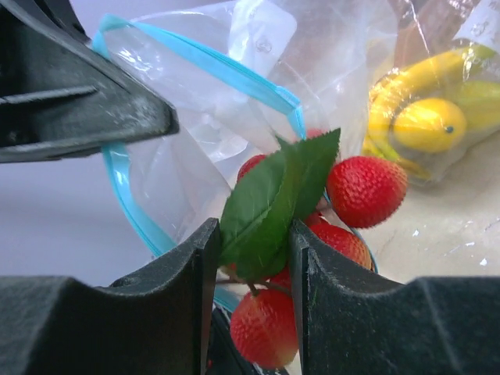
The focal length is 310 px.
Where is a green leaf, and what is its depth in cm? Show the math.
Position in the image: (259, 208)
Edges: (226, 201), (291, 219)
Size in pixels = sqrt((291 - 226)^2 + (219 - 201)^2) = 67 px
Real size ≈ 3.0 cm
Depth = focal length * real size / size in pixels = 310 * 3.0 / 67 = 13.9 cm
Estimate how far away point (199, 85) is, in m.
0.148
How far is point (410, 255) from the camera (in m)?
0.346
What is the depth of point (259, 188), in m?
0.134
